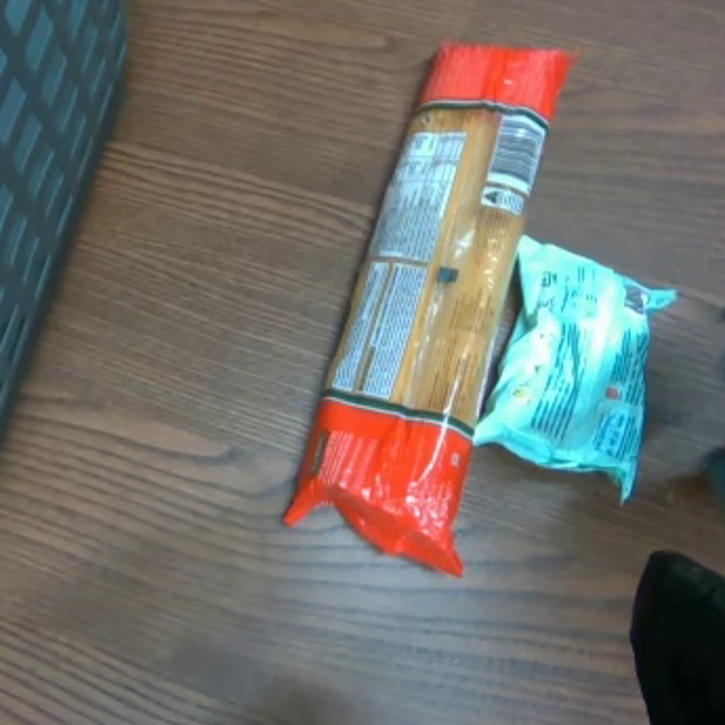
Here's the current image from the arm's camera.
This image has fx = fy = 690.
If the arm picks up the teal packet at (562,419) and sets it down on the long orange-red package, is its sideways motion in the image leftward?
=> yes
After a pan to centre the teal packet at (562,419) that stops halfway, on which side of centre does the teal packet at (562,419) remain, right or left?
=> right
